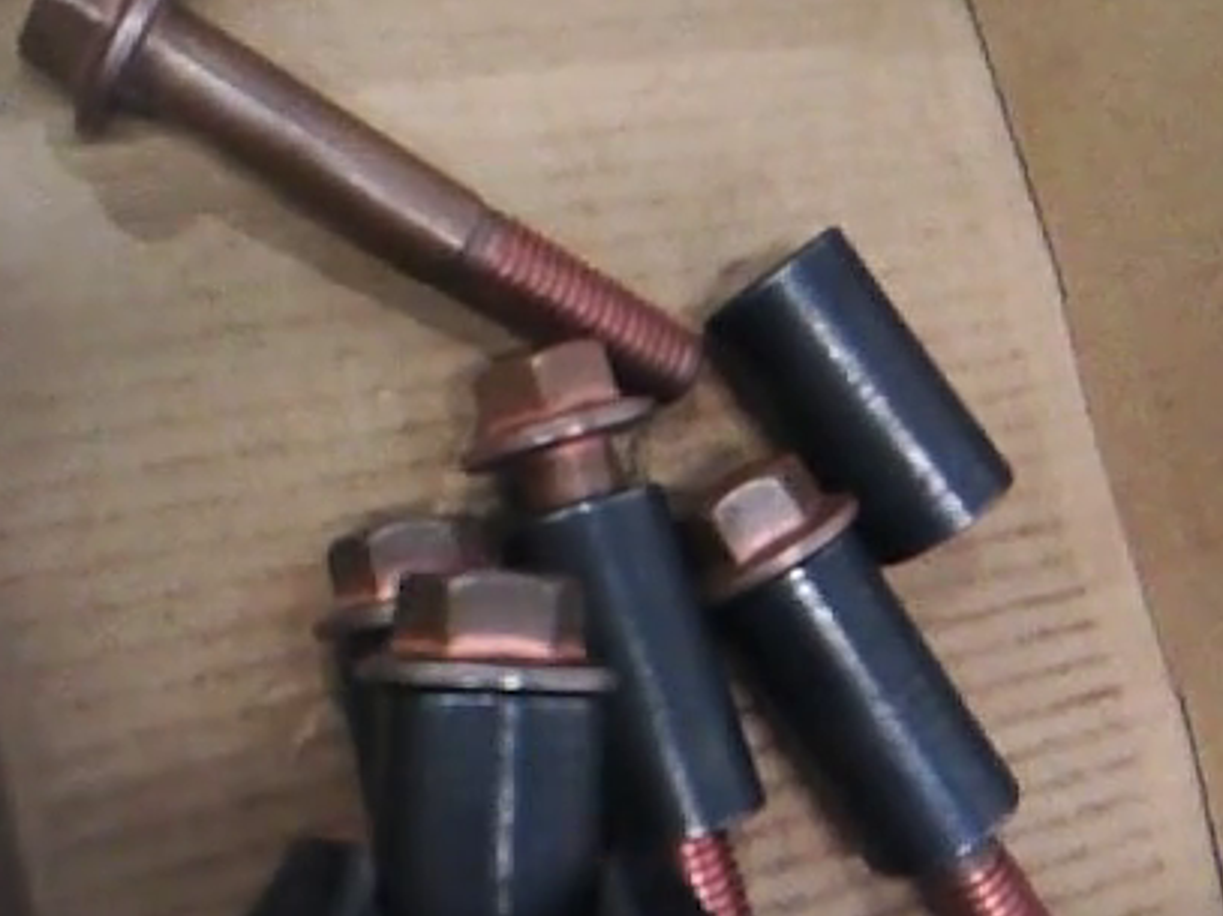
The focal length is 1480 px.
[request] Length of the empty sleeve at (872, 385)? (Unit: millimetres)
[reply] 32 mm
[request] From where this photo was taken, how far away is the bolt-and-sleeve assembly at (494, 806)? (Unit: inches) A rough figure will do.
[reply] 4 in
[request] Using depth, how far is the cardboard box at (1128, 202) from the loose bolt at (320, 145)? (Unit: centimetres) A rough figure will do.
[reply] 9 cm
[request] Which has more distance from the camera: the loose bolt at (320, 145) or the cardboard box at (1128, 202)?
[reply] The cardboard box
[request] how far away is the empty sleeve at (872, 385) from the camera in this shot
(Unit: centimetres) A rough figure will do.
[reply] 15 cm
